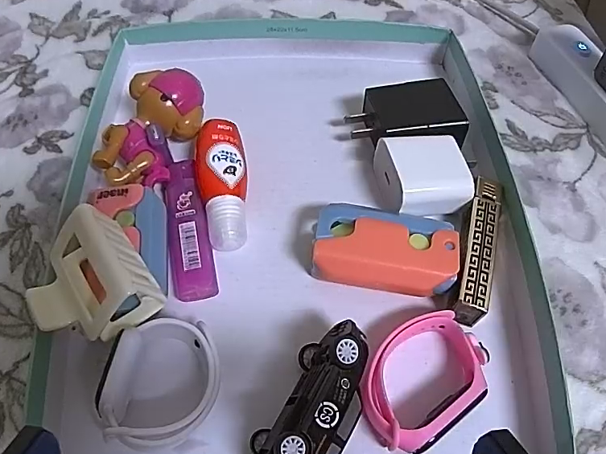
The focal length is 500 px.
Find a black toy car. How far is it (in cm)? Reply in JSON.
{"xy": [299, 450], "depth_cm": 17.4}
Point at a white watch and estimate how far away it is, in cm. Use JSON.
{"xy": [129, 359], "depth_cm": 19.4}
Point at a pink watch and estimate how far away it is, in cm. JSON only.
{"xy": [411, 439], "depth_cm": 18.6}
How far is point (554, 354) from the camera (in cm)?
19.2
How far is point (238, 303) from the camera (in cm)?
23.4
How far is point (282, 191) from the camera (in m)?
0.263
